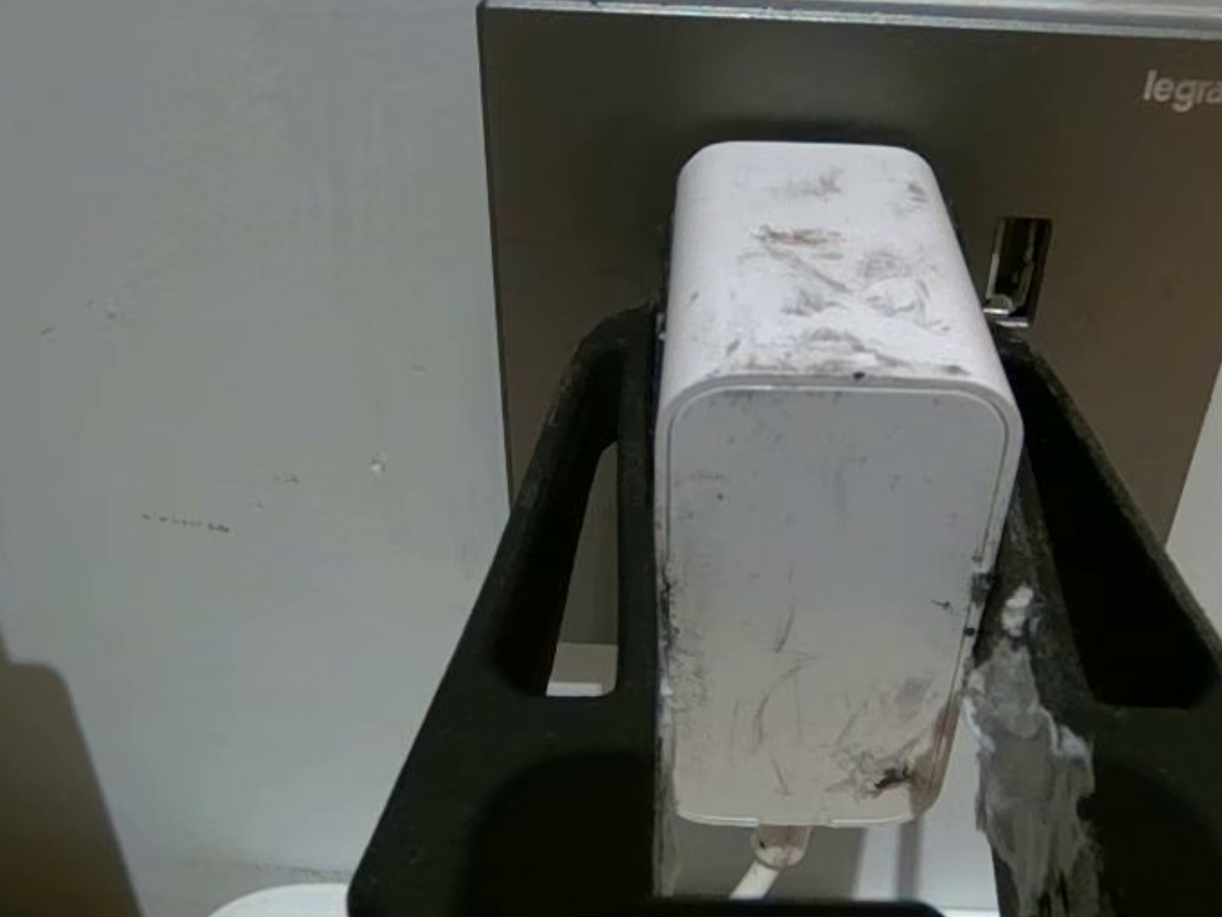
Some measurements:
Prompt: I'm curious how long the adapter @ (831, 494) is. Measure in centimeters.
Response: 7.1

Prompt: Tell me: the adapter @ (831, 494) or the wall socket @ (1133, 187), which is nearer the camera?
Response: adapter

Prompt: Looking at the picture, what's the actual width of the adapter @ (831, 494), in centimeters?
Response: 3.0

Prompt: Give me the direct distance from the adapter @ (831, 494) to the wall socket @ (1133, 187). Measure in centimeters.
Response: 6.1

